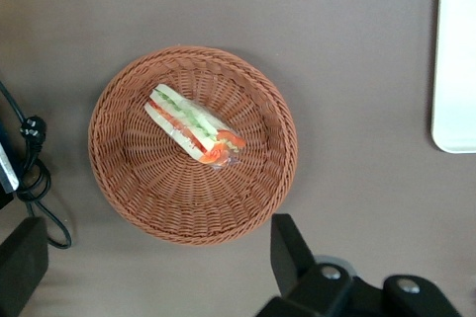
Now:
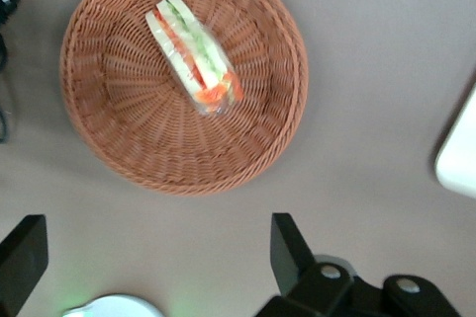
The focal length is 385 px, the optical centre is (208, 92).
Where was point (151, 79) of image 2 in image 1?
[168, 154]
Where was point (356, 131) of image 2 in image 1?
[353, 135]
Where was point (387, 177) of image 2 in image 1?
[397, 163]
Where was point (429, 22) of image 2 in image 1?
[373, 26]
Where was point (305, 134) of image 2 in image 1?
[311, 153]
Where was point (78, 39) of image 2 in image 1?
[99, 144]
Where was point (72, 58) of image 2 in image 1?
[100, 161]
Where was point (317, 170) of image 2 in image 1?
[334, 179]
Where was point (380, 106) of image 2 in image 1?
[363, 107]
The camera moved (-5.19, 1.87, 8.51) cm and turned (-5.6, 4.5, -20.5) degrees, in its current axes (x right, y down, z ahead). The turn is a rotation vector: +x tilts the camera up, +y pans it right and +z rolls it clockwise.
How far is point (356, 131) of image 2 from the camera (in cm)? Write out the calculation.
Match in image 1: (353, 135)
Lens distortion: small
Corrected for the turn = (353, 135) rotated by (5.6, -4.5, 20.5) degrees = (302, 138)
Disparity in x = 302 − 356 = -54 px
Pixels from centre = 302 − 208 = 94 px
Depth = (focal length × move right − pixels from centre × move ahead) / disparity = (385 × (-5.19) − 94 × 8.51) / (-54) = (-1998.15 − 799.94) / (-54) = -2798.09 / (-54) = 51.8 cm
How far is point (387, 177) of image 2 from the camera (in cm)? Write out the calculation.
Match in image 1: (397, 163)
Lens distortion: small
Corrected for the turn = (397, 163) rotated by (5.6, -4.5, 20.5) degrees = (330, 177)
Disparity in x = 330 − 387 = -57 px
Pixels from centre = 330 − 208 = 122 px
Depth = (focal length × move right − pixels from centre × move ahead) / disparity = (385 × (-5.19) − 122 × 8.51) / (-57) = (-1998.15 − 1038.22) / (-57) = -3036.37 / (-57) = 53.3 cm
